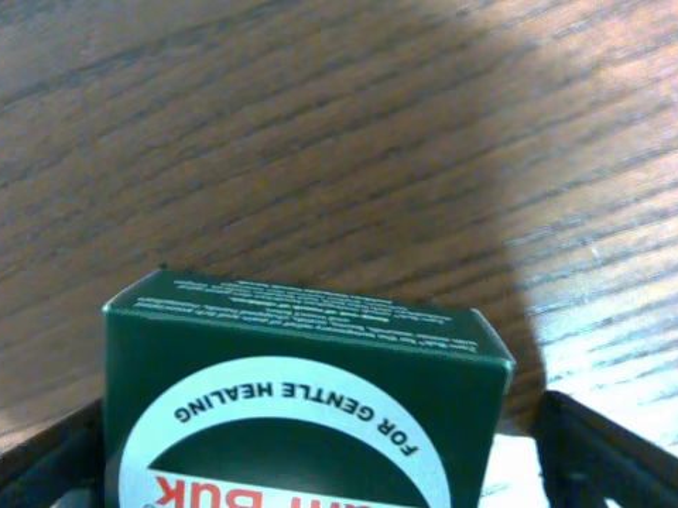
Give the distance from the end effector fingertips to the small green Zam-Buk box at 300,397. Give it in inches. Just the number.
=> 1
